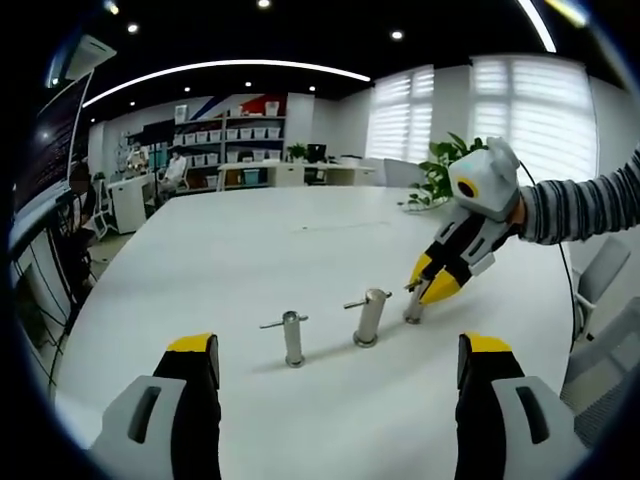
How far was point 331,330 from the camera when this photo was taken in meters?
0.227

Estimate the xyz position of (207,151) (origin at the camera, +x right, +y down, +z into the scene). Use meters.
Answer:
(-2.901, -2.152, 3.928)

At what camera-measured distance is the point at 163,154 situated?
2453 millimetres

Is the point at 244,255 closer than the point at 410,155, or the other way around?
the point at 244,255

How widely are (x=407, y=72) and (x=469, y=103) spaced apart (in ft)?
5.244

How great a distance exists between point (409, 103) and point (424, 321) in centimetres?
384.6

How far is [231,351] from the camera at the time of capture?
18.0 centimetres

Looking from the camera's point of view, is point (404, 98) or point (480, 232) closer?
point (480, 232)

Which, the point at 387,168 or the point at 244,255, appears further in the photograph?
the point at 387,168

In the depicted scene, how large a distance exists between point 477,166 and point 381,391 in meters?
0.236

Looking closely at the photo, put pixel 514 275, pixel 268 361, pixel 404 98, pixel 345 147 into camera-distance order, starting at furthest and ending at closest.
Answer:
pixel 345 147, pixel 404 98, pixel 514 275, pixel 268 361

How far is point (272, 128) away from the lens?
4.362 meters

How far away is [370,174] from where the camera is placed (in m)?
3.187

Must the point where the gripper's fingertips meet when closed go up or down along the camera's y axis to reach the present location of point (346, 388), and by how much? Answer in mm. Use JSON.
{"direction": "down", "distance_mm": 71}

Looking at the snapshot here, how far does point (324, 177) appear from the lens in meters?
4.020

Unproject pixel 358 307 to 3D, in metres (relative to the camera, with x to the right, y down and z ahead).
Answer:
(0.033, 0.082, 0.266)

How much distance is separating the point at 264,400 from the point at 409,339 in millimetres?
168

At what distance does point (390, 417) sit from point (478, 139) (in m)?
0.965

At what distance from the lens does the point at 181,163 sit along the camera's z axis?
291.4cm

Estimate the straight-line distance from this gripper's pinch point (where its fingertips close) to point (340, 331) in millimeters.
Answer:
117

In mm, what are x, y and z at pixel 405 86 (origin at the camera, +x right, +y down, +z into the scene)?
(1301, -2843, 2864)

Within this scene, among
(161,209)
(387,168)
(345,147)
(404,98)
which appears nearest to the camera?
(161,209)

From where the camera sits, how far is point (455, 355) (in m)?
0.189

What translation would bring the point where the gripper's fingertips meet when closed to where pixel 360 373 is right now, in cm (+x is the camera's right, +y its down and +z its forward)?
(2.3, 6.5, 5.9)

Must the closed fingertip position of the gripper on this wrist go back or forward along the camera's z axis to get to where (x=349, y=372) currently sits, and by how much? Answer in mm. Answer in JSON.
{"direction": "forward", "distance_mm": 60}

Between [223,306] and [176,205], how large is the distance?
690mm

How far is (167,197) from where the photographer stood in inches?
114.98
